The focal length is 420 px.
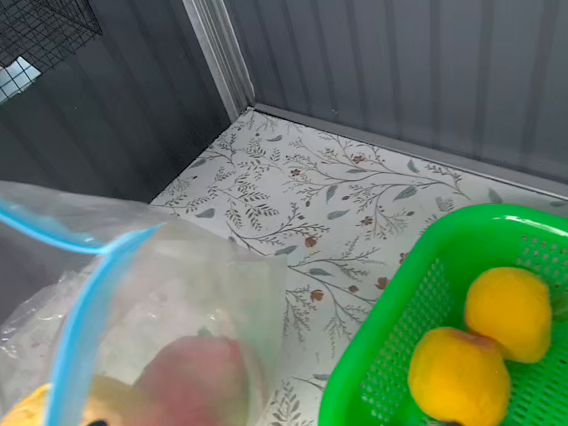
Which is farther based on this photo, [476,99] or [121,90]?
[121,90]

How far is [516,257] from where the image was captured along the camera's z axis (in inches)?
14.34

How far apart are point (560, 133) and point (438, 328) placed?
0.267 m

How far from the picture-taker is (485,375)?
0.306 metres

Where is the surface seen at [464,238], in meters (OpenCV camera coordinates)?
(0.157, 0.020, 0.367)

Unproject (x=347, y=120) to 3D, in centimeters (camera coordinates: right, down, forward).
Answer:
(10.0, -13.7, 65.9)

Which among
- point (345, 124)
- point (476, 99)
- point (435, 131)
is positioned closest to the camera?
point (476, 99)

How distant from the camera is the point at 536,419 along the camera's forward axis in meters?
0.342

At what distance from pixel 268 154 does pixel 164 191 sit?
181mm

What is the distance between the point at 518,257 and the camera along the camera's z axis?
1.192ft

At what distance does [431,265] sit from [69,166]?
51.8cm

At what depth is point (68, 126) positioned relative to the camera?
590 millimetres

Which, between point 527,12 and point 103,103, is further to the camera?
point 103,103

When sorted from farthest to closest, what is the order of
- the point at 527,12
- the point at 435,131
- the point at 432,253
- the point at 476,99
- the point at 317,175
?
1. the point at 317,175
2. the point at 435,131
3. the point at 476,99
4. the point at 527,12
5. the point at 432,253

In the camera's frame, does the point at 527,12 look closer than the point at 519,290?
No

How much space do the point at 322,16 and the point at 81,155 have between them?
395mm

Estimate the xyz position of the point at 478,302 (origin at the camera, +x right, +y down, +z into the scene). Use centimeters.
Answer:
(16.0, 6.9, 34.7)

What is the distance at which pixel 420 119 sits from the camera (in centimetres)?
56.8

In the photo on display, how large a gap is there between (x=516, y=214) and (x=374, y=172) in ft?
0.793

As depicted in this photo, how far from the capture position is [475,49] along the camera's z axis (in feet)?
1.500

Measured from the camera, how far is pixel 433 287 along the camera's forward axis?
36.5cm

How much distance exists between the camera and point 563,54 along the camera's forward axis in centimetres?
40.7

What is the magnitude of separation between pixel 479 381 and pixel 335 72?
0.440m
